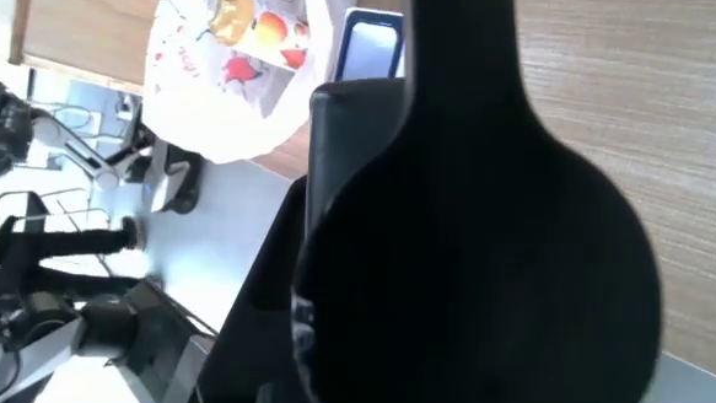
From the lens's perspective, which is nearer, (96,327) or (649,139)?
(649,139)

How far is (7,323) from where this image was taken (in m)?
0.483

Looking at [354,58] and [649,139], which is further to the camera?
[354,58]

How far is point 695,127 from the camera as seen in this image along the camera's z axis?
0.290 meters

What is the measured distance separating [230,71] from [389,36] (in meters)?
0.282

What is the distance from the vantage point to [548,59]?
358 mm

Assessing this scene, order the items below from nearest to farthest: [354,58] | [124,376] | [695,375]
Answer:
[695,375]
[354,58]
[124,376]

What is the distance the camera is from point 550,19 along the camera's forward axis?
0.360m

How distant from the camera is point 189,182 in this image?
1958 mm

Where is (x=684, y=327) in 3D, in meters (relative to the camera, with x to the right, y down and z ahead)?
(0.229, 0.088, 0.284)

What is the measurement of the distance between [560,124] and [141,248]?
258.4 cm

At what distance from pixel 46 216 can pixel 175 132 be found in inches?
109.61

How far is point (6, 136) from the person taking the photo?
133.2cm

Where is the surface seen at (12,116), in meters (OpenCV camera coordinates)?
(-1.262, -0.313, 1.429)

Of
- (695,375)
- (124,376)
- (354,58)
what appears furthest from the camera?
(124,376)

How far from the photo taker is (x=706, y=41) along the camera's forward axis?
0.292 metres

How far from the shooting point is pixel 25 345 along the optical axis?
1.583 feet

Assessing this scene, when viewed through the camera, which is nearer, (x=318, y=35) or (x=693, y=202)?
(x=693, y=202)

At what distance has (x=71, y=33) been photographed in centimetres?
68.7

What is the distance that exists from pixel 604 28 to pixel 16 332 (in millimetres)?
712

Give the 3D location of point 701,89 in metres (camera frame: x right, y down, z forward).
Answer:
(0.243, -0.080, 0.291)

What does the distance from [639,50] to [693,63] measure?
1.41 inches

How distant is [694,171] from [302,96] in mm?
364
